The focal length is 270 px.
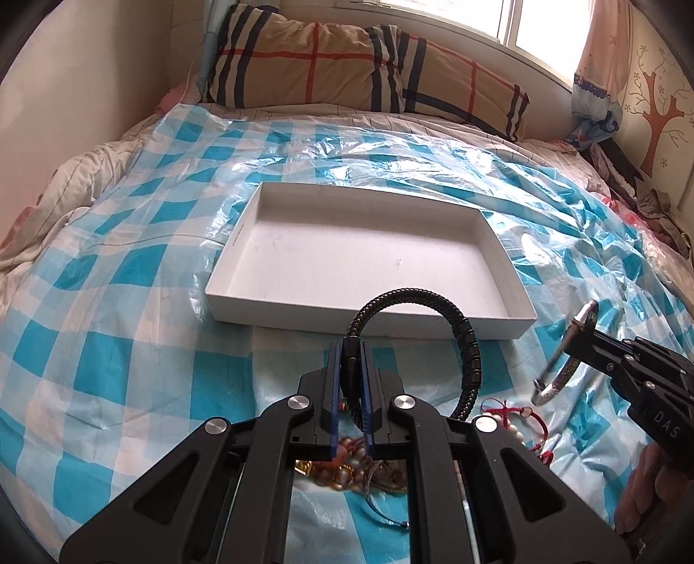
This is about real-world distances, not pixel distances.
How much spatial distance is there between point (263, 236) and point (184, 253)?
0.090 meters

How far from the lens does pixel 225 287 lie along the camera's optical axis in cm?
22.2

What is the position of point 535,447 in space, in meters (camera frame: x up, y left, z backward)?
(-0.139, -0.159, -0.149)

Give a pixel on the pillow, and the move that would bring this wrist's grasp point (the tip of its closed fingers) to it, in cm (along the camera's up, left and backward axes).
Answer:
(368, 70), offset (69.0, -7.2, -50.0)

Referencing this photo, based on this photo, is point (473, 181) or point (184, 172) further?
point (473, 181)

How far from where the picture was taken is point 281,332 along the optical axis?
0.208 meters

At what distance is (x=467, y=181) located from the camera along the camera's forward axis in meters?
0.465

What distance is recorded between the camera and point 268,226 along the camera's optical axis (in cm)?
29.5

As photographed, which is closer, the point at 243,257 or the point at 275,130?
the point at 243,257

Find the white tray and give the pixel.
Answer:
(515, 321)

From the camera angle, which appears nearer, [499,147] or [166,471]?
[166,471]

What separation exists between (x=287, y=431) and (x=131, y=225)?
346 millimetres

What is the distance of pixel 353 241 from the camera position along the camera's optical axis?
0.963 feet

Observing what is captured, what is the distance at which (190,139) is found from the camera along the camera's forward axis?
1.552 ft

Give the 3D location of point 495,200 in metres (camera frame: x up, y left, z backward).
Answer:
(0.148, -0.271, -0.410)

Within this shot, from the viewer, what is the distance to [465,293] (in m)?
0.264

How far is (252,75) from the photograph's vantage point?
58.9cm

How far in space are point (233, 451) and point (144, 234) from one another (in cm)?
29.8

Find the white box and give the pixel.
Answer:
[368,321]

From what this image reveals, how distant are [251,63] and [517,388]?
3.106 ft
